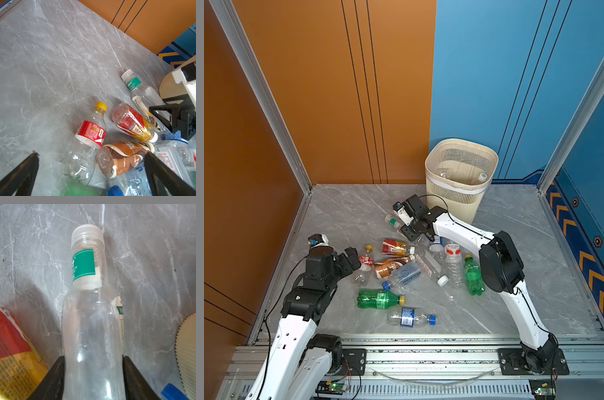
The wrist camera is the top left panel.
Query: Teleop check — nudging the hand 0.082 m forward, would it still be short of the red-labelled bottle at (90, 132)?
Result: Yes
